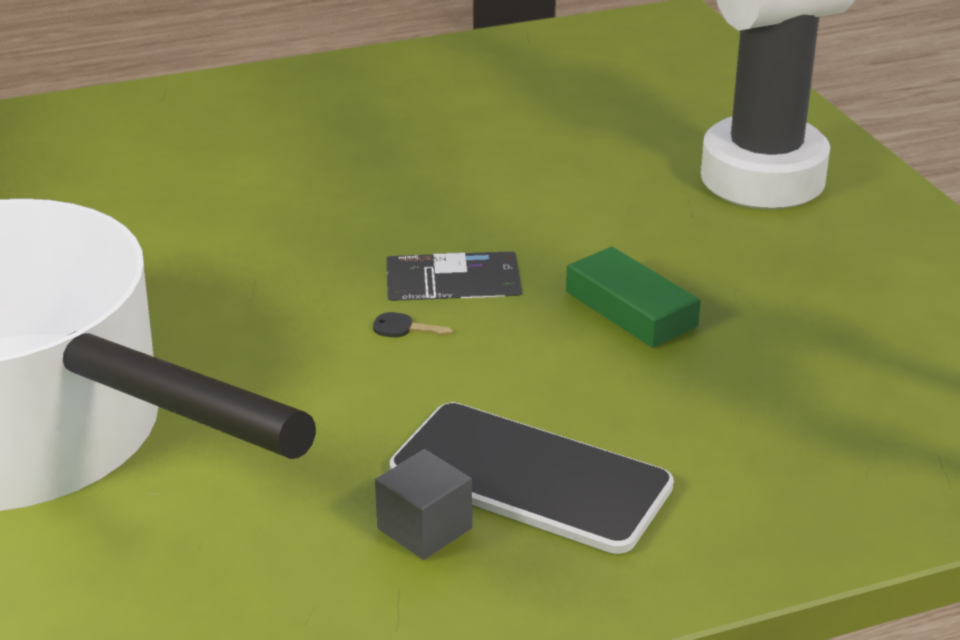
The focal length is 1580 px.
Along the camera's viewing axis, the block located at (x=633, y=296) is 96.8 cm out.
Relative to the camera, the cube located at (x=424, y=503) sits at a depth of 78.6 cm.
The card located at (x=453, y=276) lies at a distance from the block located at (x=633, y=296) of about 12.7 cm.
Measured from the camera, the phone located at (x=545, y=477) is 84.5 cm away.
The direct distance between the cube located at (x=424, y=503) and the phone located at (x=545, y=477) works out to 8.6 cm.
